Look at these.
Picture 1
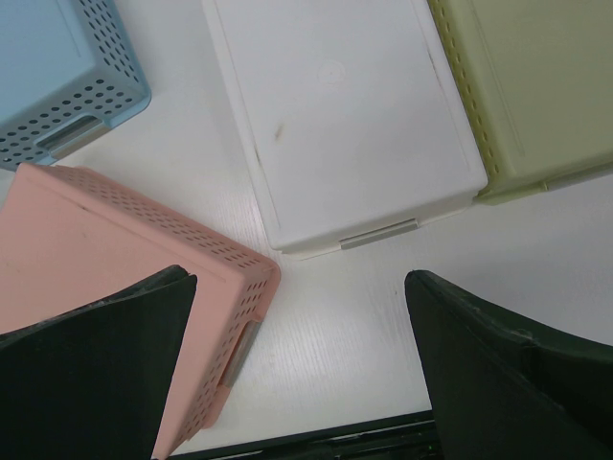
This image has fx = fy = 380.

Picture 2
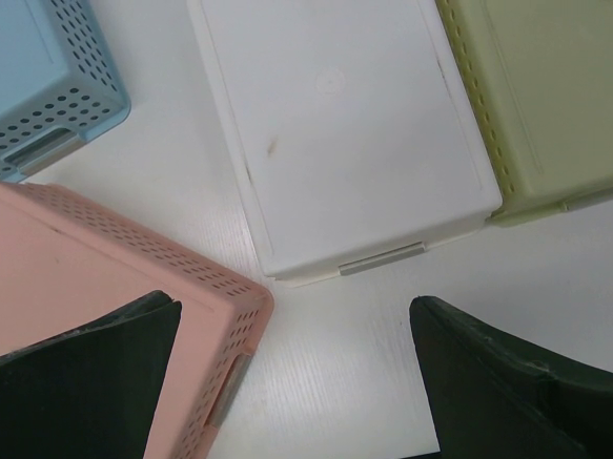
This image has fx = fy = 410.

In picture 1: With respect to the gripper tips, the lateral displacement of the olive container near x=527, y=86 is 183 mm to the right.
